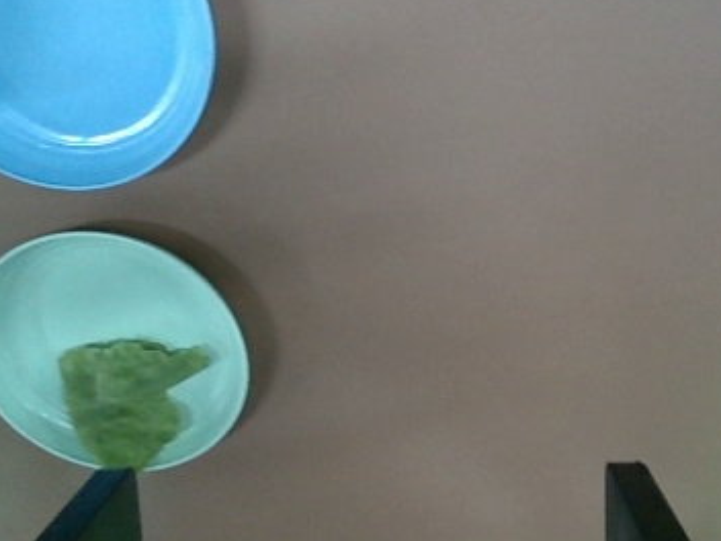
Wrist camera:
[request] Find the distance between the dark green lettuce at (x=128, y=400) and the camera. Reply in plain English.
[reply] The dark green lettuce at (x=128, y=400) sits 57.7 cm from the camera.
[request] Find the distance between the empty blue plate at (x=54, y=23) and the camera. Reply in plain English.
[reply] The empty blue plate at (x=54, y=23) sits 48.5 cm from the camera.
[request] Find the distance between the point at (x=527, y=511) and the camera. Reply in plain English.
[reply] The point at (x=527, y=511) sits 63.5 cm from the camera.
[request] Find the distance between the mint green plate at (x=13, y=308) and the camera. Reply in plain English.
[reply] The mint green plate at (x=13, y=308) sits 57.9 cm from the camera.
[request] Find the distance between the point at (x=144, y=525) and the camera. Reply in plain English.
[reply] The point at (x=144, y=525) sits 68.1 cm from the camera.
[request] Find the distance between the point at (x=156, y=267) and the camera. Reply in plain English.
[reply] The point at (x=156, y=267) sits 55.3 cm from the camera.
